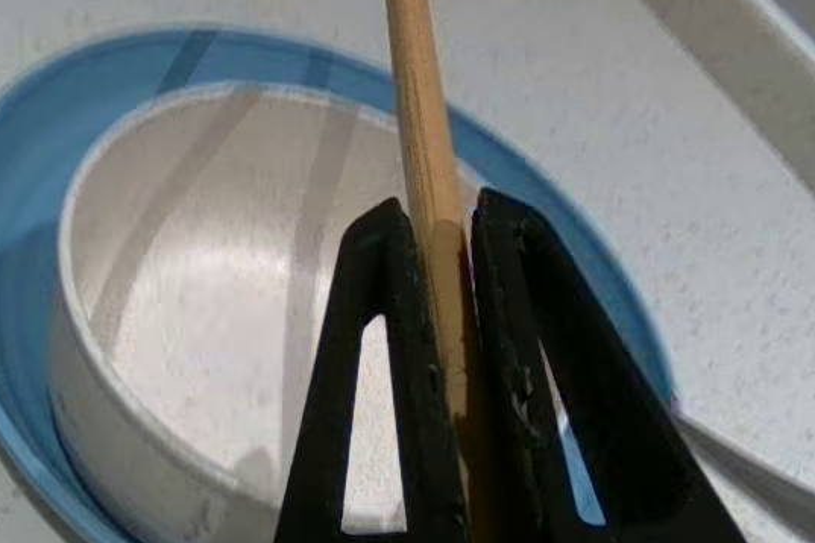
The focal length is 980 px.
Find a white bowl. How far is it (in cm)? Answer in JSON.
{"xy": [228, 181], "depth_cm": 24.3}
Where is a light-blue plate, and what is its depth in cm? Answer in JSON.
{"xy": [25, 147], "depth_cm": 25.3}
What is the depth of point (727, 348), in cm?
37.1
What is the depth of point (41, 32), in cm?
31.4
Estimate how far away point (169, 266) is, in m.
0.245
